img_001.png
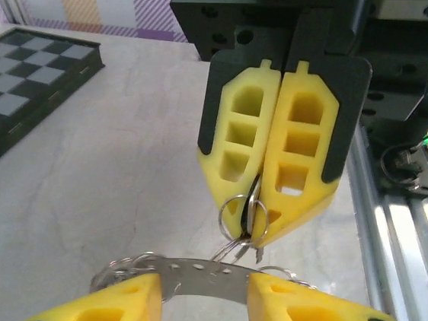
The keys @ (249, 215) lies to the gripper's right.
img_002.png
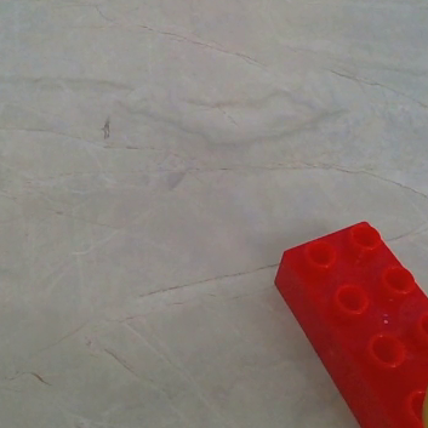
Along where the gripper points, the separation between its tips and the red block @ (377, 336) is 3 cm.
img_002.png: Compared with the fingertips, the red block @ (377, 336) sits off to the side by 5 cm right.
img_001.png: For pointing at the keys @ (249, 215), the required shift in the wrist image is up.
